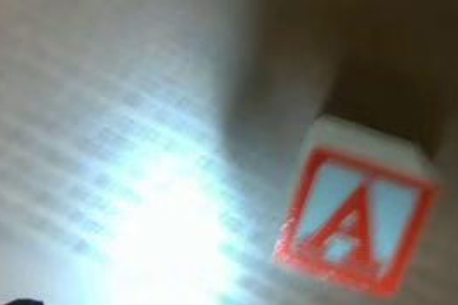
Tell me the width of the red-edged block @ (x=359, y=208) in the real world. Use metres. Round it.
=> Approximately 0.03 metres.
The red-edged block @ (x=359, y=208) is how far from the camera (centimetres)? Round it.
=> Approximately 12 centimetres.
